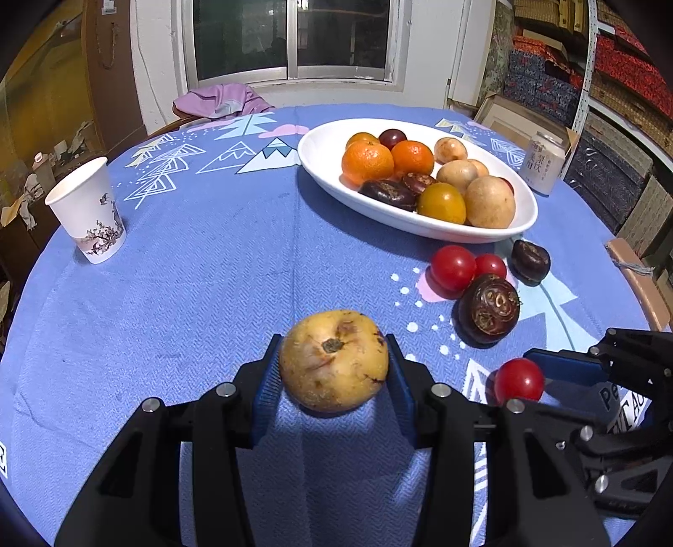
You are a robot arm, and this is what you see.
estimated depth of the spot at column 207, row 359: 12 centimetres.
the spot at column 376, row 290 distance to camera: 16 centimetres.
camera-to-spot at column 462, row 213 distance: 16 centimetres.
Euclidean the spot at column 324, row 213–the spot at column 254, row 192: 8 centimetres.
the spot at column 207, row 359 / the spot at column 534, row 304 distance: 23 centimetres.
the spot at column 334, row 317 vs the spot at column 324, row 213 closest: The spot at column 334, row 317.
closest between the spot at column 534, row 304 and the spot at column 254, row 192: The spot at column 534, row 304.
